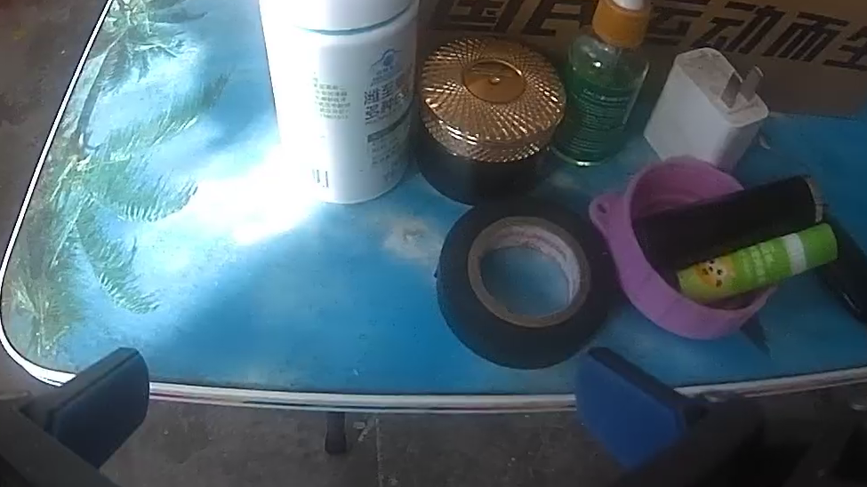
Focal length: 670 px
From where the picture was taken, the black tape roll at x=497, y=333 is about 9 inches away.
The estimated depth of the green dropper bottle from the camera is 9 inches.
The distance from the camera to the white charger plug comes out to 10 inches.
